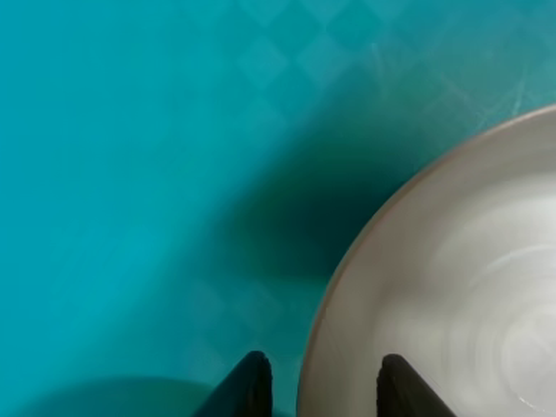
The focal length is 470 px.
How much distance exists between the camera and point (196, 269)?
0.144 m

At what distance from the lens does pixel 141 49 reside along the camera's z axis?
0.147 m

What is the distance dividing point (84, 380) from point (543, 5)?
0.577 feet

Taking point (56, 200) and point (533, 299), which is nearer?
point (533, 299)

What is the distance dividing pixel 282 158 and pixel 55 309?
89 mm

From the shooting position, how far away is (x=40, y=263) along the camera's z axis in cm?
15.7

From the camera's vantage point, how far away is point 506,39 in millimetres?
121

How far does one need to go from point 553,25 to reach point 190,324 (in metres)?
0.134

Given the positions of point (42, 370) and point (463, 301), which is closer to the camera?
point (463, 301)

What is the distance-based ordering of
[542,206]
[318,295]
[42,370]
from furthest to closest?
[42,370] > [318,295] > [542,206]

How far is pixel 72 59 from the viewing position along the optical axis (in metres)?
0.152

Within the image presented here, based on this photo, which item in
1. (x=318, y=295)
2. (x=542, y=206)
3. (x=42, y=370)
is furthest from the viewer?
(x=42, y=370)

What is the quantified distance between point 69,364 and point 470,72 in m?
0.151

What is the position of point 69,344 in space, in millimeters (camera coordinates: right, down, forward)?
(-66, 44, 156)

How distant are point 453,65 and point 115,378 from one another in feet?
0.456

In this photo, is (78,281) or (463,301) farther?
(78,281)

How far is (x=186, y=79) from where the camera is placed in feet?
0.471

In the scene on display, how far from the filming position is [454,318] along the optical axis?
0.383 ft

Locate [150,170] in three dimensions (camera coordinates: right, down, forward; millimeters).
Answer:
(-39, -12, 147)

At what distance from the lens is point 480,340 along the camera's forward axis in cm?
11.6

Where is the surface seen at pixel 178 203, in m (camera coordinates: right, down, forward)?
(-0.030, -0.002, 0.145)

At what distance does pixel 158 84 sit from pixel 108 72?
0.017m

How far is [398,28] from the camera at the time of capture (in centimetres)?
12.8
